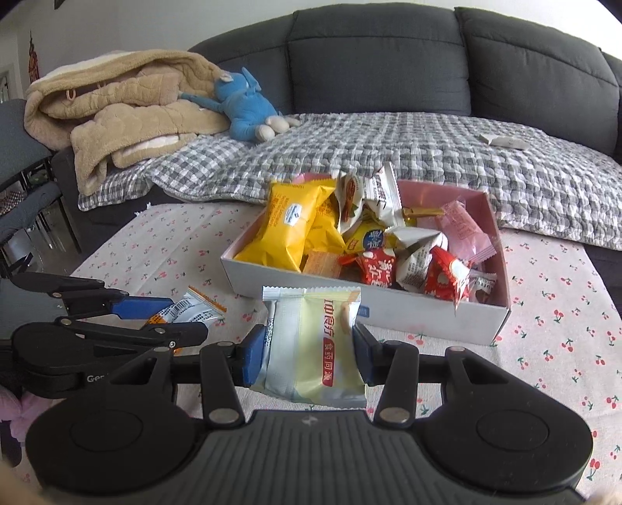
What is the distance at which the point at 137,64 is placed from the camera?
2.109 ft

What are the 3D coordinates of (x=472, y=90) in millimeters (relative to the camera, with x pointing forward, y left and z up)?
(653, -495, 524)

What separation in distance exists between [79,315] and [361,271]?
224 millimetres

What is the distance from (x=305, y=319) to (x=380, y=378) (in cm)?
4.8

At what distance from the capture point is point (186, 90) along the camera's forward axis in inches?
32.68

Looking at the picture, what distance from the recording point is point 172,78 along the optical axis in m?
0.703

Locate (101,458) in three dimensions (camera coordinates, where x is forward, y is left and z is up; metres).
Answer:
(0.034, 0.039, -0.037)

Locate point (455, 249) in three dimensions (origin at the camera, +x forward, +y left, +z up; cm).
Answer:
(23.4, -13.0, 1.3)

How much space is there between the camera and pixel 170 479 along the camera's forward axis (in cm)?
3.5

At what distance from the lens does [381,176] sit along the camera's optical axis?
287 mm

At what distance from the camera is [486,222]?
278 mm

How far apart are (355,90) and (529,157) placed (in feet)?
1.849

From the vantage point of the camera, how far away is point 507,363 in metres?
0.180

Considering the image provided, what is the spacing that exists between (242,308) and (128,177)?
0.579 meters

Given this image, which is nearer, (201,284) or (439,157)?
(201,284)

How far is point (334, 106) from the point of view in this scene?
775 millimetres

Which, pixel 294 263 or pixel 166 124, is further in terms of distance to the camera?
pixel 166 124

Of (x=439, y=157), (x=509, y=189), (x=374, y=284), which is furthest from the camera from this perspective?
(x=439, y=157)

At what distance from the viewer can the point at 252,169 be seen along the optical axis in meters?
0.472

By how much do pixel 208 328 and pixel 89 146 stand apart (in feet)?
2.286

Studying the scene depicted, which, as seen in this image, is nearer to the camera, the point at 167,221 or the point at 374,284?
the point at 374,284

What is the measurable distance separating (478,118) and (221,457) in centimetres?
87.8

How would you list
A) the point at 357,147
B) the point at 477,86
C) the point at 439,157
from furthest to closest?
the point at 477,86
the point at 357,147
the point at 439,157
